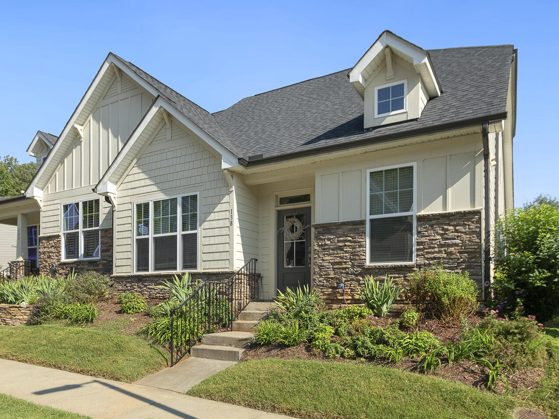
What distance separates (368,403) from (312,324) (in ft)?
7.83

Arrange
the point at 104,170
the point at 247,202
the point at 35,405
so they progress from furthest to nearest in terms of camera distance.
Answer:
the point at 104,170
the point at 247,202
the point at 35,405

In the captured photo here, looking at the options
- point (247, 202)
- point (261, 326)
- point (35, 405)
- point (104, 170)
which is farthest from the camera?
point (104, 170)

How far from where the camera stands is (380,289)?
8.34 metres

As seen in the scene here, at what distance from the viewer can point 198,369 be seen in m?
7.21

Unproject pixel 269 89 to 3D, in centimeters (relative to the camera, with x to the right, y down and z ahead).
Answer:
(-34, -421, 1552)

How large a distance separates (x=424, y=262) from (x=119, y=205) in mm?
8341

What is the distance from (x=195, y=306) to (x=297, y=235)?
131 inches

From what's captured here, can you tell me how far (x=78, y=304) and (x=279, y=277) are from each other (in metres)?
4.80

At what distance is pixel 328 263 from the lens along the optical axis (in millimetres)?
9434

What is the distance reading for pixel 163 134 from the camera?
11867 millimetres

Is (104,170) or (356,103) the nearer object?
(356,103)

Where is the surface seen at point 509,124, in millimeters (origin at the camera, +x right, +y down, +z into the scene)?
(6540, -2415, 12494)

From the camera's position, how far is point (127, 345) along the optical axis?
7.99 meters

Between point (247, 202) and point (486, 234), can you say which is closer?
point (486, 234)

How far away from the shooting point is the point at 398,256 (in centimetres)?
871

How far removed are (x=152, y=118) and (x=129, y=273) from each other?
13.8 ft

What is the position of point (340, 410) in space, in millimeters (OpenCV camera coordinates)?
(728, 2397, 5253)

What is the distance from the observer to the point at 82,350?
26.7ft

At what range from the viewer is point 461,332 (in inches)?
261

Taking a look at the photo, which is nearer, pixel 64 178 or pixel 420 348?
pixel 420 348

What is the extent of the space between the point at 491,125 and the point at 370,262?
135 inches

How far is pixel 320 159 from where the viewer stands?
9.72 m
